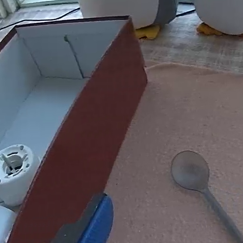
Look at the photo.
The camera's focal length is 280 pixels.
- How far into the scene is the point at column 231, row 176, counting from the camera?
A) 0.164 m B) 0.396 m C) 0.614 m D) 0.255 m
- D
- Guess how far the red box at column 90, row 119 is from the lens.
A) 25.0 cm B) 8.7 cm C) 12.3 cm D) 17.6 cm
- A
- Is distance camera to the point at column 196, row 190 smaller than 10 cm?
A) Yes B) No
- B
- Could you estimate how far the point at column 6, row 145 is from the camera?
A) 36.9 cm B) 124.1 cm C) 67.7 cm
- A
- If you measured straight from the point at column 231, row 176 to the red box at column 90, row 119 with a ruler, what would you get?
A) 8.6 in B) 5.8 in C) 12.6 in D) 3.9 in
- B
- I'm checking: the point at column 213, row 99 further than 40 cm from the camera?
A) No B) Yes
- A
